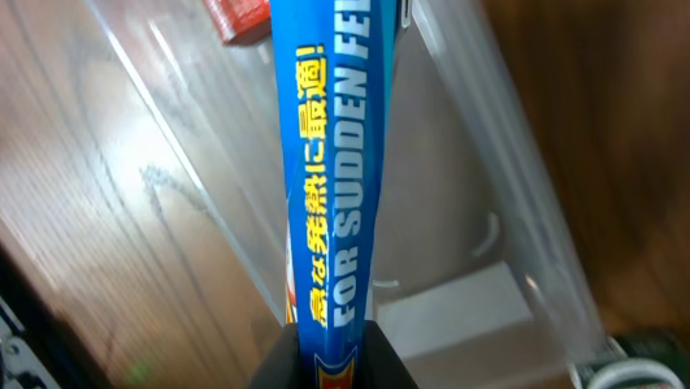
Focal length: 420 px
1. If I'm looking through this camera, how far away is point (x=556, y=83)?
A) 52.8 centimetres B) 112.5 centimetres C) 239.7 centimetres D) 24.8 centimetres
D)
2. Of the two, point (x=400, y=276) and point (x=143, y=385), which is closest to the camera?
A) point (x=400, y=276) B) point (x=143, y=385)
A)
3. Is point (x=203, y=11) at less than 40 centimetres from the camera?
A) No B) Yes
B)
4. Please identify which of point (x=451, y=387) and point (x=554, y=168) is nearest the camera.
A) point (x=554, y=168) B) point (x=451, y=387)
A)
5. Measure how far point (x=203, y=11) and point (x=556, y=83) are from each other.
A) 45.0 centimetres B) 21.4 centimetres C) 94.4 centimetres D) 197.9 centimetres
B)
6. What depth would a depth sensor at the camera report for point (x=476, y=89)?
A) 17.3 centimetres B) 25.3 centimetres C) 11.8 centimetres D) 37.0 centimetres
B)
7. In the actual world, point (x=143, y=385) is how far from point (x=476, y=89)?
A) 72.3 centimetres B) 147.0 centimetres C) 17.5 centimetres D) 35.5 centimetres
D)
